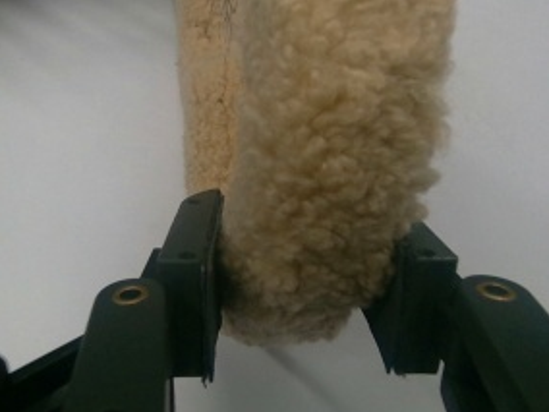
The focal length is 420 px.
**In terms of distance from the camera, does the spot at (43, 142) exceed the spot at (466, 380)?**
yes

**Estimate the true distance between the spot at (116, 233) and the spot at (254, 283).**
about 10.8 cm

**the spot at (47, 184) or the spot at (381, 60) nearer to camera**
the spot at (381, 60)

